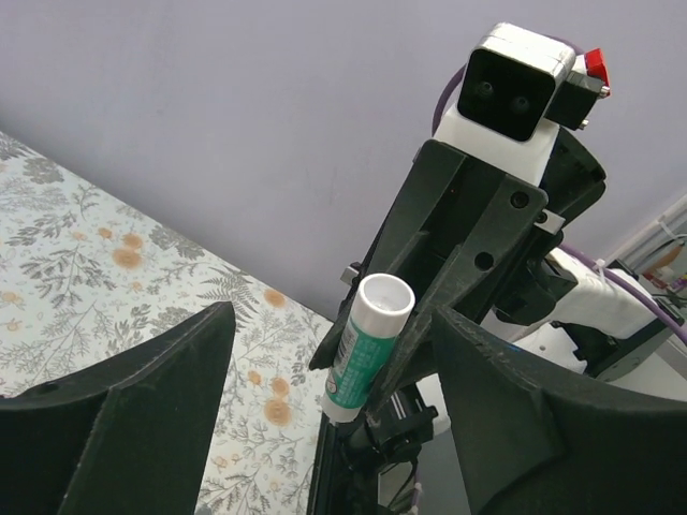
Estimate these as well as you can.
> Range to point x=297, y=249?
approx. 73.5 cm
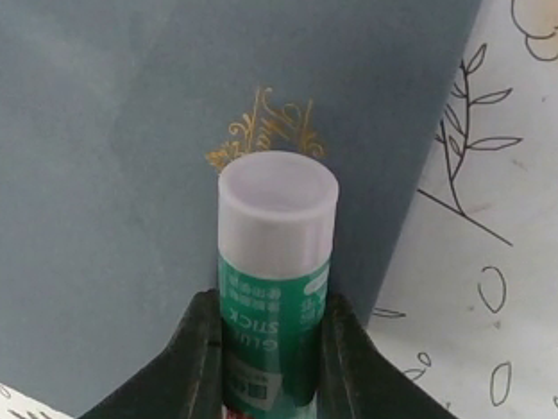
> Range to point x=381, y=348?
approx. 15.3 cm
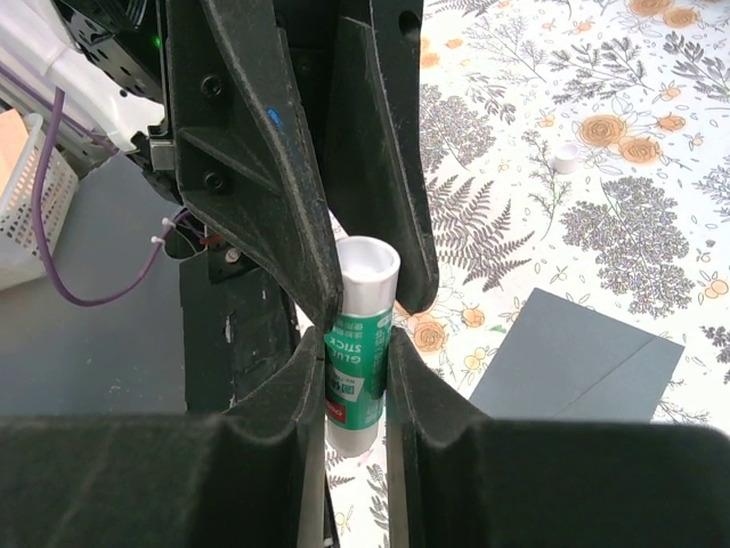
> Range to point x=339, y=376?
approx. 12.6 cm
